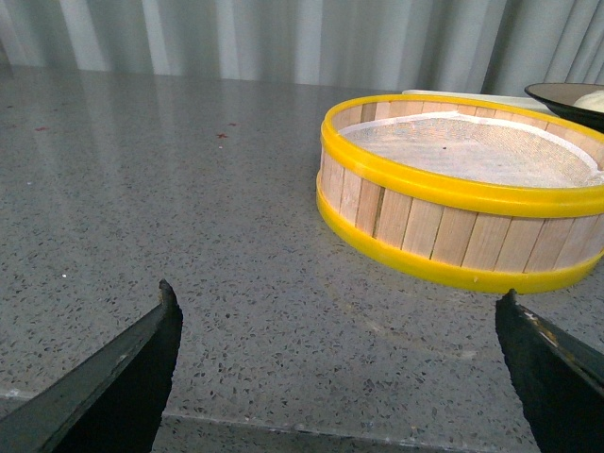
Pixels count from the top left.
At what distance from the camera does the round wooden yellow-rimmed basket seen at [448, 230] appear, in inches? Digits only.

8.4

